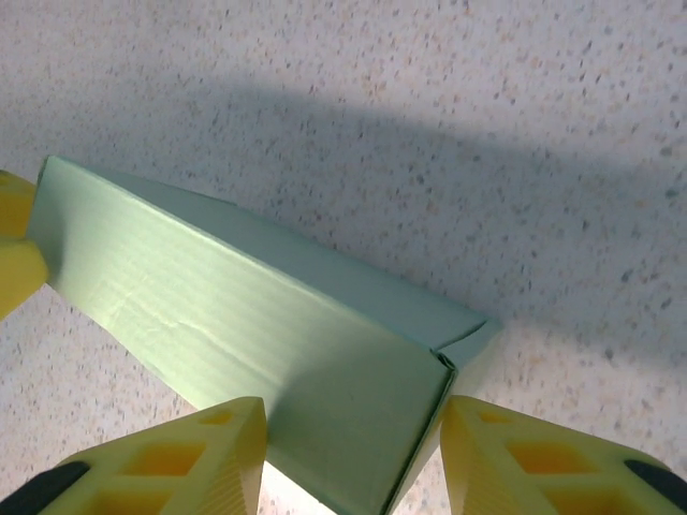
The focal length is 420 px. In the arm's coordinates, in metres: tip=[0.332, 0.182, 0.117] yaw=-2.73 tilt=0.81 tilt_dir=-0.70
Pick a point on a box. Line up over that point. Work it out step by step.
Box: pixel (230, 305)
Where the gripper would land: (351, 417)
Error right in the picture: about -0.031 m
Error up in the picture: about 0.027 m
Picture right, in the arm's axes = (cos(yaw), sin(yaw)) = (cos(-2.73), sin(-2.73)) = (-0.916, -0.400)
Picture up, in the arm's axes = (-sin(yaw), cos(yaw)) = (0.400, -0.916)
Move = error right * picture right + error up * picture up = -0.031 * (-0.916, -0.400) + 0.027 * (0.400, -0.916) = (0.039, -0.012) m
New position = tip + move = (0.332, 0.182) + (0.039, -0.012) = (0.371, 0.170) m
Length of the move = sqrt(0.039^2 + (-0.012)^2) = 0.041 m
Lined up to begin with (within 0.02 m)? 0.041 >= 0.02, so no
